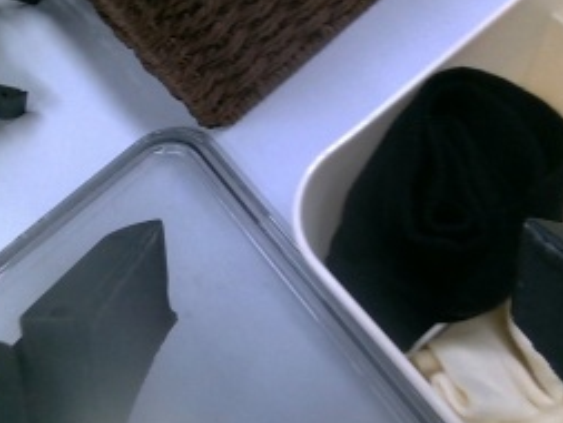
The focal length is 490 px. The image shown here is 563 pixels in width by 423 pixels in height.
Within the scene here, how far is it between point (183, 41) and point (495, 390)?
17.0 centimetres

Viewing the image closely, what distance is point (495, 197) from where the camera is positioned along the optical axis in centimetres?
14.3

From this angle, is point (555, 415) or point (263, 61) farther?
point (263, 61)

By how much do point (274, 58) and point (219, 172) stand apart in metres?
0.062

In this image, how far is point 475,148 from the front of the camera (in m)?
0.149

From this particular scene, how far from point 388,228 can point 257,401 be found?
103 millimetres

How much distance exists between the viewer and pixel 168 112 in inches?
10.43

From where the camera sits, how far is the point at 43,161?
0.275 m

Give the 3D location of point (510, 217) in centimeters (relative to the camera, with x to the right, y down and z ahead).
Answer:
(6.5, 0.2, 13.4)

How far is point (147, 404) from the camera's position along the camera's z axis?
214 millimetres

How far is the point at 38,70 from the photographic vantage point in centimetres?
30.0

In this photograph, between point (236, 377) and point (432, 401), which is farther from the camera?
point (236, 377)

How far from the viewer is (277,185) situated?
23.6cm

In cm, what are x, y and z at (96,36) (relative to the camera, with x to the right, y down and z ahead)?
(-11.2, -10.6, 29.8)

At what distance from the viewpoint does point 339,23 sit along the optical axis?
9.80 inches

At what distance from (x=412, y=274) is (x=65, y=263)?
0.181 meters

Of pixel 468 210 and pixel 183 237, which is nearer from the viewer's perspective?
pixel 468 210
